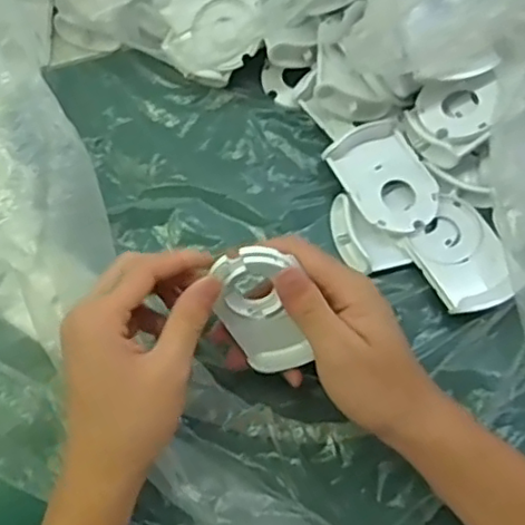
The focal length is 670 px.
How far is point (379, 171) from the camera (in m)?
0.453
